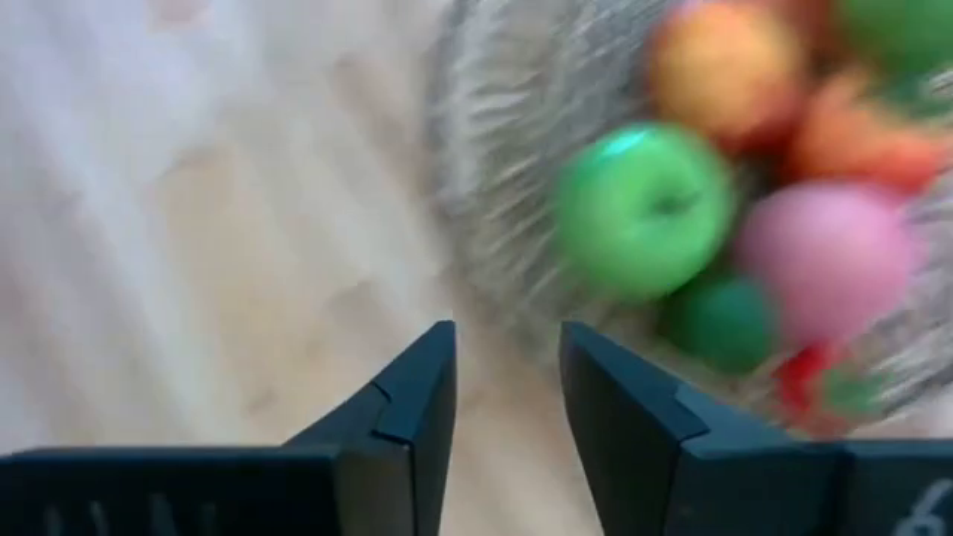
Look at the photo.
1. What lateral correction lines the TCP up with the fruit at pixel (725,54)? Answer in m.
0.104 m to the right
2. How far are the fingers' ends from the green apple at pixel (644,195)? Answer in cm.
12.5 cm
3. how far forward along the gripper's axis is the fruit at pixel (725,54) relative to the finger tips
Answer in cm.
14.5 cm
